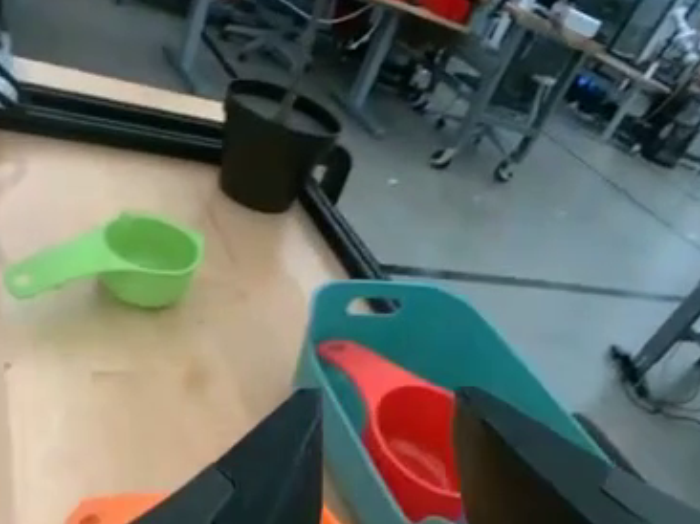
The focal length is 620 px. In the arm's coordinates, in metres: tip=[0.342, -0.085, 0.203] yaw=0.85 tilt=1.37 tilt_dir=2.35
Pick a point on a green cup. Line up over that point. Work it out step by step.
Green cup: at (134, 264)
Going straight down, the gripper lands: below the image
Error right in the image ≈ -0.091 m
Error up in the image ≈ 0.309 m
Image right, in the arm's axes = (cos(yaw), sin(yaw)) = (cos(0.85), sin(0.85)) = (0.660, 0.751)
Image up, in the arm's axes = (-sin(yaw), cos(yaw)) = (-0.751, 0.660)
Move = error right × image right + error up × image up = -0.091 × (0.660, 0.751) + 0.309 × (-0.751, 0.660) = (-0.292, 0.136) m
New position = tip + move = (0.342, -0.085) + (-0.292, 0.136) = (0.050, 0.051) m
Length of the move = √((-0.292)² + 0.136²) = 0.322 m
Lined up before moving (within 0.02 m)? 0.322 ≥ 0.02, so no
